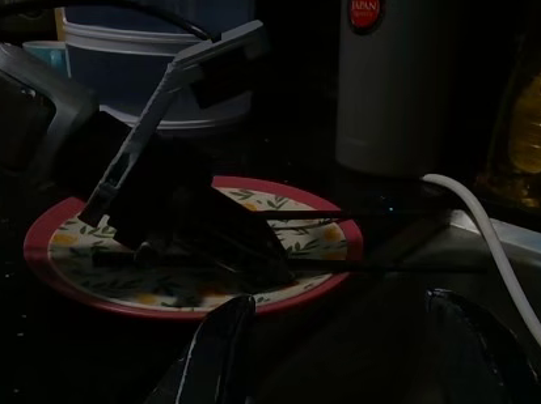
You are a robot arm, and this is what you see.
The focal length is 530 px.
(1) i need the depth for point column 339, row 134
[centimeters] A rough figure will do.
Solution: 55
(2) Of point column 233, row 11 and point column 222, row 54, which is a longer way from the camera?
Solution: point column 233, row 11
(3) How much farther away does point column 384, row 307 sit than point column 63, row 79 in centimeters? A rough figure will do.
Solution: 12
(4) Say whether point column 402, row 13 is located less than 80 centimeters from the camera that shot this. True or false?
Solution: true
